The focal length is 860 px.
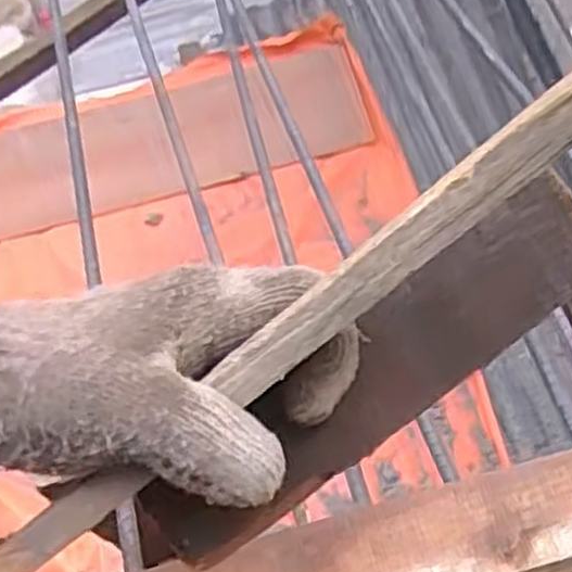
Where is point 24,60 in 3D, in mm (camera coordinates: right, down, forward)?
(-341, -292, 1205)

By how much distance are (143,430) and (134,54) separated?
261.5 centimetres

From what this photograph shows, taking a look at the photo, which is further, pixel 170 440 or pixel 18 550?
pixel 18 550

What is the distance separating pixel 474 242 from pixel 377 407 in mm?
70

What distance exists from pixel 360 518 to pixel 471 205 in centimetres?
26.6

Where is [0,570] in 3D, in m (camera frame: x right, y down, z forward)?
(-0.104, 0.103, 0.311)

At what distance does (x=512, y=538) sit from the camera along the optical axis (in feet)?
1.403

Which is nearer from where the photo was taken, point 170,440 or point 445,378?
point 170,440

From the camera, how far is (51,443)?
0.845 ft

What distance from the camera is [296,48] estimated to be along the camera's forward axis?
8.334 feet

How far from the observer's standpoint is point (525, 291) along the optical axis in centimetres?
30.0

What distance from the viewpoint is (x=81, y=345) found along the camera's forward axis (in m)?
0.272

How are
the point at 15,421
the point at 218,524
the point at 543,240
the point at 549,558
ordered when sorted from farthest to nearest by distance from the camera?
the point at 549,558 > the point at 218,524 > the point at 543,240 > the point at 15,421

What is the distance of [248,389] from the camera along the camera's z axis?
257 millimetres

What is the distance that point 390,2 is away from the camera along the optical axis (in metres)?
2.480

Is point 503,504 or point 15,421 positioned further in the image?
point 503,504

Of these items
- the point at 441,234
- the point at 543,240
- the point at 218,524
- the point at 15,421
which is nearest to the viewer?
the point at 441,234

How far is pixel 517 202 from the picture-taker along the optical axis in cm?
30.3

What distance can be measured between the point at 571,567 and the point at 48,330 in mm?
300

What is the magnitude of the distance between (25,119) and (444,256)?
2536 millimetres

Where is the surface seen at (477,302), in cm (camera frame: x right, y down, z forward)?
(6.9, 0.6, 30.6)

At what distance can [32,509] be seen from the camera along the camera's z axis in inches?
82.75

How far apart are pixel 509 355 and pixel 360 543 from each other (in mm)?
187
